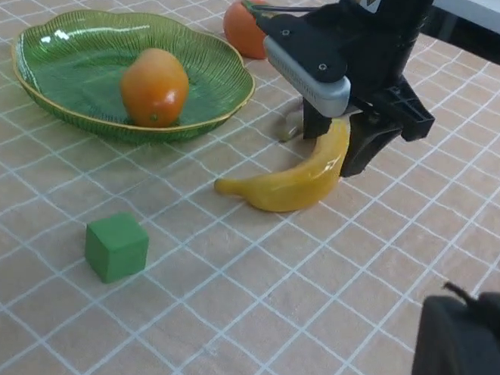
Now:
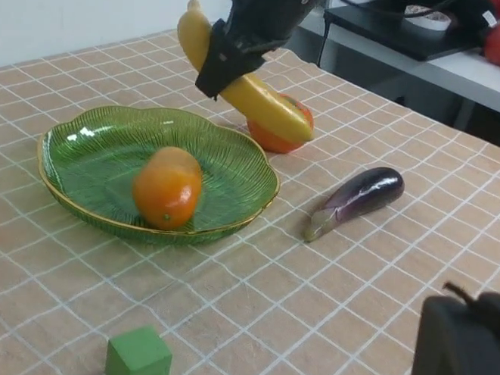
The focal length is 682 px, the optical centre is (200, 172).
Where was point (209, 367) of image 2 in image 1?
[185, 252]
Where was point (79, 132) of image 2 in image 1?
[53, 34]
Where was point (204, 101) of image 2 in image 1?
[181, 8]
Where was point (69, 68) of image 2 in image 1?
out of view
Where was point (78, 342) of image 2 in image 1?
[57, 231]
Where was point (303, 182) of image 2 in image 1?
[279, 87]
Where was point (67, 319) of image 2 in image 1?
[46, 210]
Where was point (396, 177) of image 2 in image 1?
hidden
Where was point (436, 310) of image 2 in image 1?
on the gripper
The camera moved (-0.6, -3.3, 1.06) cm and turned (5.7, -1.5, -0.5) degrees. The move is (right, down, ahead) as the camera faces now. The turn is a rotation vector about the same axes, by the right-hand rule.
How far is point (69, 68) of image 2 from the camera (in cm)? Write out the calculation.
Match in image 1: out of view, so can't triangulate
Estimated depth: about 102.2 cm
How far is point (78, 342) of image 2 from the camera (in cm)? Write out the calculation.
Match in image 1: (57, 231)
Lens distortion: small
Corrected for the turn = (57, 231) rotated by (-5.7, 1.5, 0.5) degrees = (73, 299)
Parallax in y = 299 - 342 = -43 px
Pixels from centre = 299 - 172 = 127 px
Depth = (focal length * move down - pixels from centre * move ahead) / parallax = (682 * (-3.3) - 127 * 1.06) / (-43) = (-2250.6 - 134.62) / (-43) = -2385.22 / (-43) = 55.5 cm
